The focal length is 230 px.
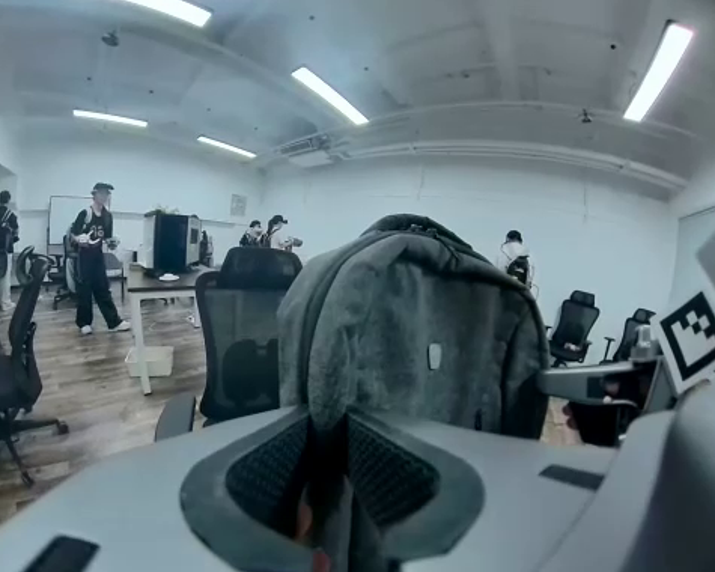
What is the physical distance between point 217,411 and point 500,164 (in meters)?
4.230

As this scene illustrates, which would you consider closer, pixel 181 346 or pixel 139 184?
pixel 181 346

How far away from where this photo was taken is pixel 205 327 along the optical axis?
29.33 inches

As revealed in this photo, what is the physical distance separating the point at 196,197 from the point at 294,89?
11.668ft

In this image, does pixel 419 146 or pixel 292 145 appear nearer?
pixel 419 146

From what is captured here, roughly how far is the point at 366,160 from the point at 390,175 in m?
0.656

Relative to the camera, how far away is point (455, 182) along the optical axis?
3359mm

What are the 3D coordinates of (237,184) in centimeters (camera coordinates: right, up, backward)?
(-318.8, 280.4, -530.9)

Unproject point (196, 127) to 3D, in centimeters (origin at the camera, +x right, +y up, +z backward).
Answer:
(-326.5, 342.8, -348.0)

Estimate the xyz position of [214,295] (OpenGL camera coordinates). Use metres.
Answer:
(-0.565, -0.038, -0.791)

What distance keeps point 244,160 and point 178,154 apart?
1.750 metres

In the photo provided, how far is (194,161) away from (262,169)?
2005 millimetres

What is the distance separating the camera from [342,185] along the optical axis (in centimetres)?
453.4

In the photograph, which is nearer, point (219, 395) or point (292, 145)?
point (219, 395)

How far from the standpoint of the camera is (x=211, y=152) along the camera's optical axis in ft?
14.810

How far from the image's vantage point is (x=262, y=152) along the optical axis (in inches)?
180.16

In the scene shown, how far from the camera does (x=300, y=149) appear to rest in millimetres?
4116

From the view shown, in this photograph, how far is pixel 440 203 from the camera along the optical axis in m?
3.510

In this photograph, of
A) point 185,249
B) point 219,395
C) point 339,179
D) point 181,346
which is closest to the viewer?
point 219,395

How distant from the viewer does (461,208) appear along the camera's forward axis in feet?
10.969

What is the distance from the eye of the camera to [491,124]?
106.76 inches

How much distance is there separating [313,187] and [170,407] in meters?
5.256

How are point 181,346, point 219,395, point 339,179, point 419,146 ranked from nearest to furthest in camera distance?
point 219,395, point 181,346, point 419,146, point 339,179
